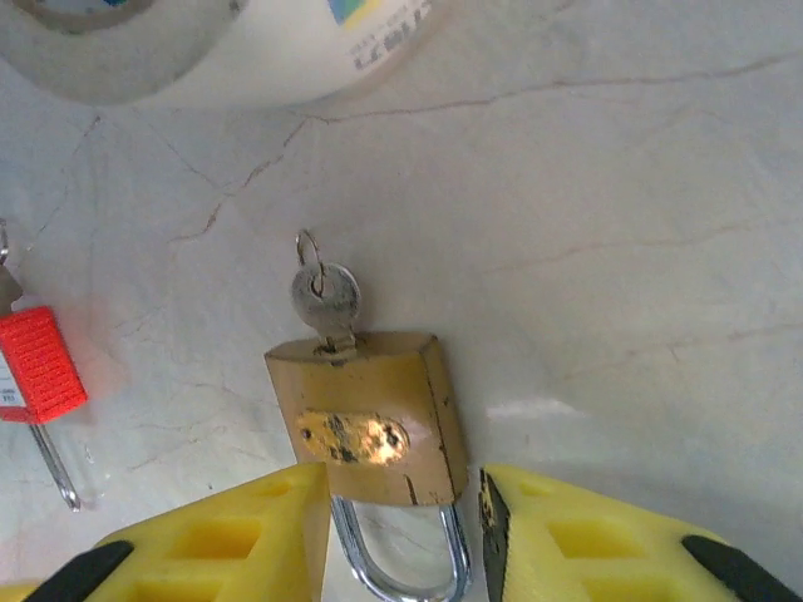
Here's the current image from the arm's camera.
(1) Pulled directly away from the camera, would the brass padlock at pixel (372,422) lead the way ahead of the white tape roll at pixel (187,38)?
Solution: Yes.
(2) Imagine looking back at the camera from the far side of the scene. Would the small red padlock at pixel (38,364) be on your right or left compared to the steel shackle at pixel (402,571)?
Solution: Right.
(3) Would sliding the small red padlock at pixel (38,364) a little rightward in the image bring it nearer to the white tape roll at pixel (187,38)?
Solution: Yes.
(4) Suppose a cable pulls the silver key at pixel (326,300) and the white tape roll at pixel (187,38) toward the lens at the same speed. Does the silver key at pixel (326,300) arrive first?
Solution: No.
